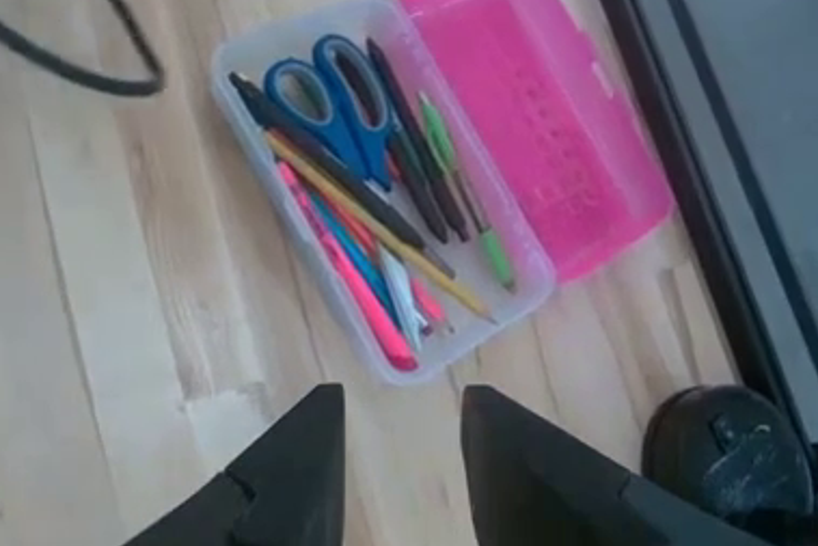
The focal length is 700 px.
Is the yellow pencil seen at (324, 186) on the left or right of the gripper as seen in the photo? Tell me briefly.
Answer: Left for the yellow pencil seen at (324, 186).
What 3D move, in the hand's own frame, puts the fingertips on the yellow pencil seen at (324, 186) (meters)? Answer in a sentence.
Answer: Go 0.019 m left, 0.028 m down and 0.295 m forward.
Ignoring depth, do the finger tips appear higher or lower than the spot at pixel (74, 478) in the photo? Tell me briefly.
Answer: The finger tips are higher in the photo.
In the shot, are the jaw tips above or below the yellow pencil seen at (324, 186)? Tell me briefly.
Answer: In the shot, the jaw tips are below the yellow pencil seen at (324, 186).
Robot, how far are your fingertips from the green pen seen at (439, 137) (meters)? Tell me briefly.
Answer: 0.350 m in a straight line.
